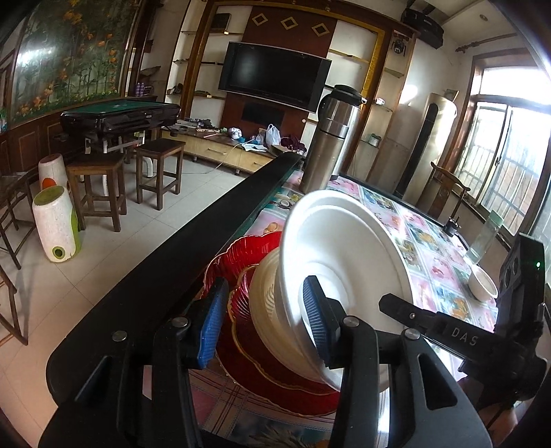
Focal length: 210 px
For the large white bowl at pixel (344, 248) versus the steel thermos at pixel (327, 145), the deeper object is the steel thermos.
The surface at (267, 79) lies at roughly 6.6 ft from the camera.
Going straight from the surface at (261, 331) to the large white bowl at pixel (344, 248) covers 0.3 ft.
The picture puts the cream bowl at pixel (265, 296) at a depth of 0.5 ft.
